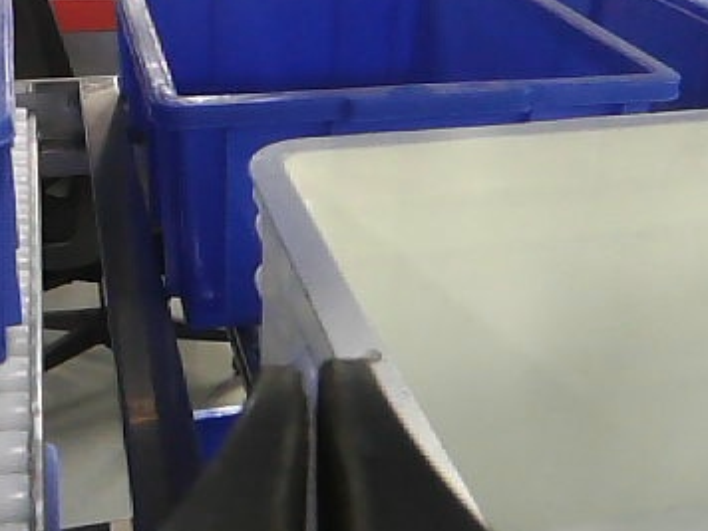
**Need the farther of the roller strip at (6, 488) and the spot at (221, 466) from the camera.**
The more distant is the roller strip at (6, 488).

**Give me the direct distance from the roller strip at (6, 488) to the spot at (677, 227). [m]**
0.368 meters

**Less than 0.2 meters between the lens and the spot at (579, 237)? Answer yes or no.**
no

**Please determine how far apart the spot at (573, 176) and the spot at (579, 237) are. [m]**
My estimate is 0.030 meters.

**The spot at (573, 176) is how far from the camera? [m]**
About 0.441 meters.

